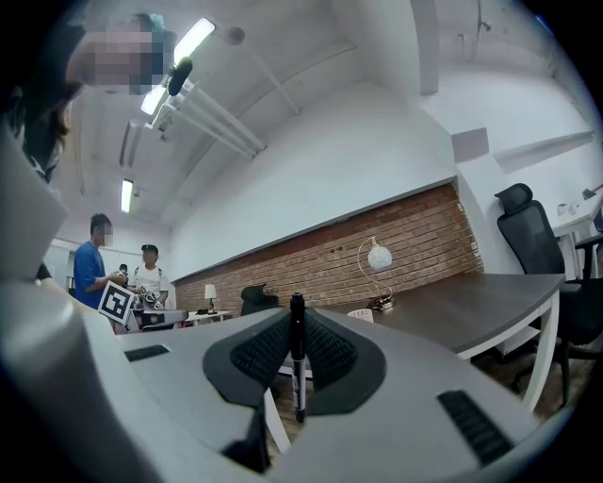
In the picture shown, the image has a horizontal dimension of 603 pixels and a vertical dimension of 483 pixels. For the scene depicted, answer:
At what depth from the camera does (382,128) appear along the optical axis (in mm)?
995

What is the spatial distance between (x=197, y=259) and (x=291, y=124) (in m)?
2.637

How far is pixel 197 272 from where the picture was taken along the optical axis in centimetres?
219.1

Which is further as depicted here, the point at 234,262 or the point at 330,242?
the point at 234,262

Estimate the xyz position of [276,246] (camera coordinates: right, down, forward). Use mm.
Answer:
(-272, 80, 1504)

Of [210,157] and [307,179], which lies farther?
[210,157]

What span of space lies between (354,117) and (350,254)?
1392mm

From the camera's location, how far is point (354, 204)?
104.2 centimetres

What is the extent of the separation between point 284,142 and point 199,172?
1.807 meters

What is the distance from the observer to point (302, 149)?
1.414 meters

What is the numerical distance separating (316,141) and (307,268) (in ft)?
4.345

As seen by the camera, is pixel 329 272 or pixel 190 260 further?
pixel 190 260

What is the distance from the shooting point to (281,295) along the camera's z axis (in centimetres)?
136.2

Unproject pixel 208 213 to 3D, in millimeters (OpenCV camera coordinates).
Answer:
(-1635, -448, 2217)

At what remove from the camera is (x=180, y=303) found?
2727 millimetres

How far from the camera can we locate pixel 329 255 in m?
1.208

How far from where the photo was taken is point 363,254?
1070 mm

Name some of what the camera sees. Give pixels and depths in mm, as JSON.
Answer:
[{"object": "upright black marker", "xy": [299, 359], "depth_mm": 101}]
